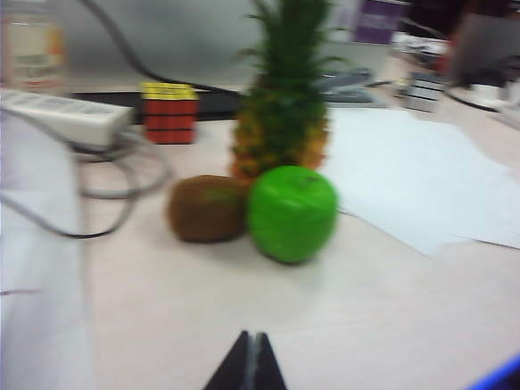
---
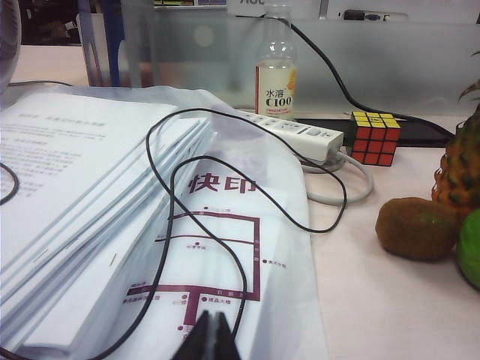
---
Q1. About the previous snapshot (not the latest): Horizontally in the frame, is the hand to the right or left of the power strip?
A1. right

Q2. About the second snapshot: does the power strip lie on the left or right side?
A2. right

